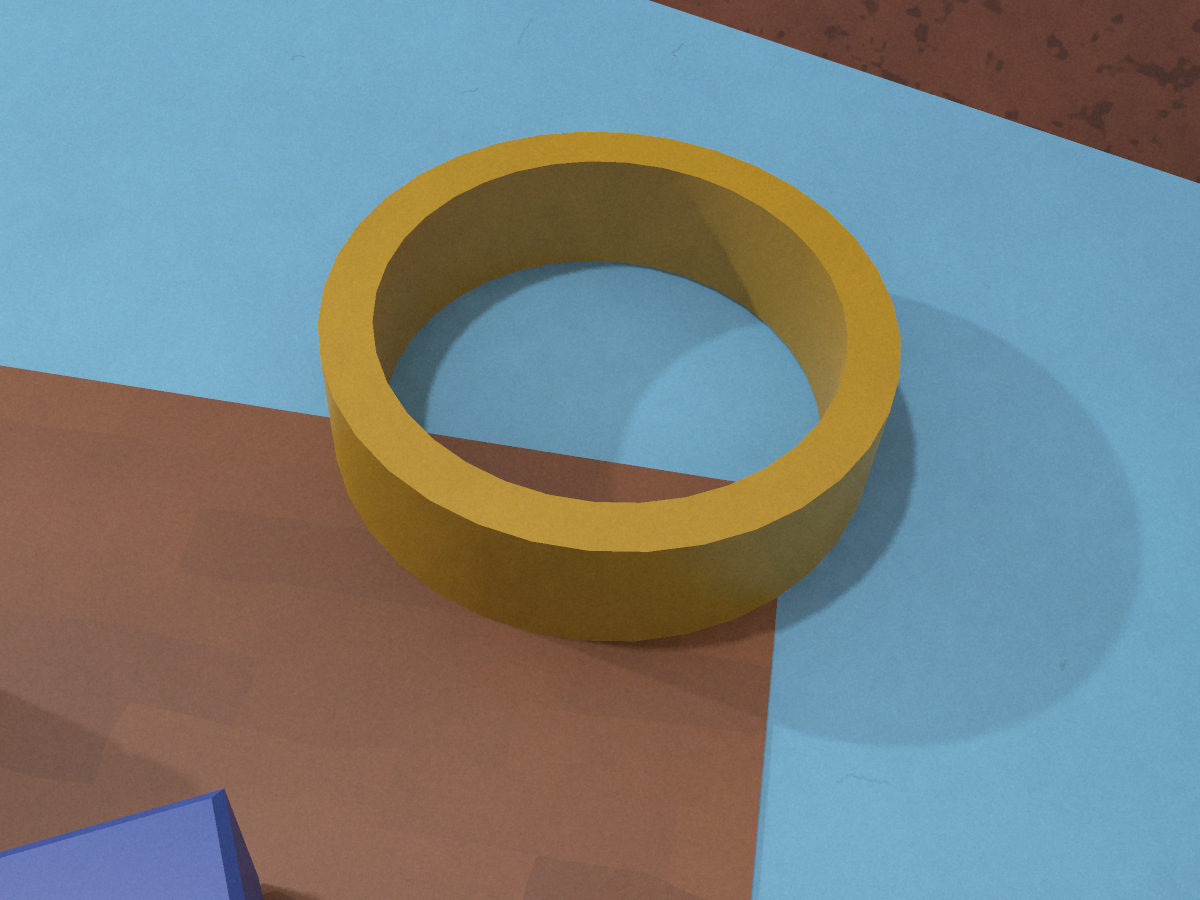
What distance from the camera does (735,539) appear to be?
188 millimetres

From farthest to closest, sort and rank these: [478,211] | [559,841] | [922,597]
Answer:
[478,211] → [922,597] → [559,841]

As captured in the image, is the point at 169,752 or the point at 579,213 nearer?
the point at 169,752

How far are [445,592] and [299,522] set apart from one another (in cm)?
2.8

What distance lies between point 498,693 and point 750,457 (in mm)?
62

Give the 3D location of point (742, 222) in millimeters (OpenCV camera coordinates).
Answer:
(25, -41, 238)

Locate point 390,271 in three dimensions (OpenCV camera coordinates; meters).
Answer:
(-0.035, -0.030, 0.221)

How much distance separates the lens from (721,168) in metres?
0.24

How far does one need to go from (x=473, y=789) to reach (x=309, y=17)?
7.58 inches

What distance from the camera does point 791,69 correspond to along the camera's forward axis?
300 millimetres

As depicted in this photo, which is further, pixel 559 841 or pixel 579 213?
pixel 579 213

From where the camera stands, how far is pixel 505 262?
250mm

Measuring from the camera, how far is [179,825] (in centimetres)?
15.0

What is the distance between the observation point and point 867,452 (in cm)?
19.9

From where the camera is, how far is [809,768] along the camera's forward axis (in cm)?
19.2

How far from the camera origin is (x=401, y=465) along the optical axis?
0.631 feet

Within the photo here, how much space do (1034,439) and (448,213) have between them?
110 millimetres

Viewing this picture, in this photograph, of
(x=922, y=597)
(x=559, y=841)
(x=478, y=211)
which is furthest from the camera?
(x=478, y=211)

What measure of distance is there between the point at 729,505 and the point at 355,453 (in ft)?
0.19

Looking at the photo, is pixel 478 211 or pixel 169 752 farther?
pixel 478 211

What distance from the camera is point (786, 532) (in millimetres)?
194

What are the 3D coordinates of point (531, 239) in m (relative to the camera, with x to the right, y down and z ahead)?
(-0.013, -0.039, 0.248)
